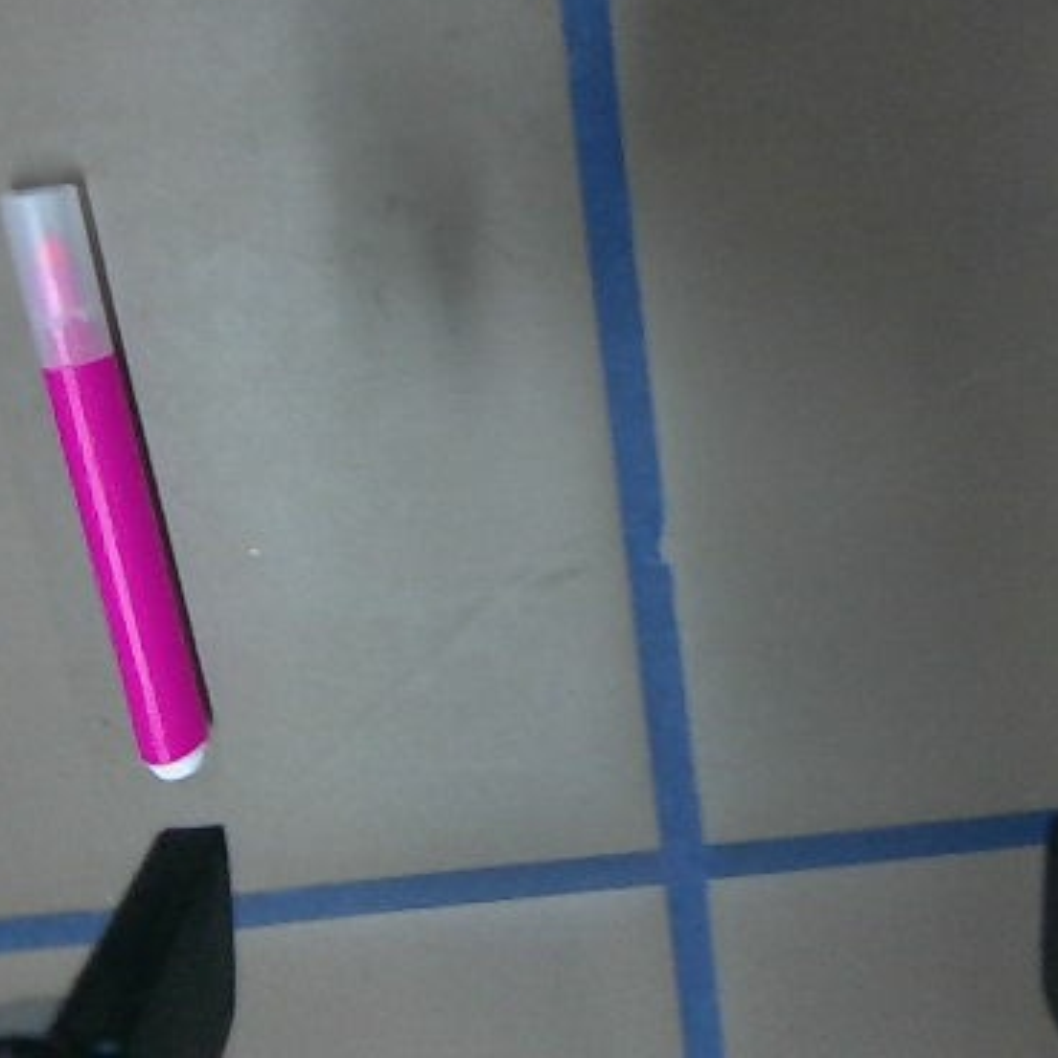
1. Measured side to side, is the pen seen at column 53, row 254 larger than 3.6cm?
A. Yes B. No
B.
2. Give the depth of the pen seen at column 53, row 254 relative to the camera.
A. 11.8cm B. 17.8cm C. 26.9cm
C.
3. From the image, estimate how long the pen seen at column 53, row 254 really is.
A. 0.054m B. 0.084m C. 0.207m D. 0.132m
D.
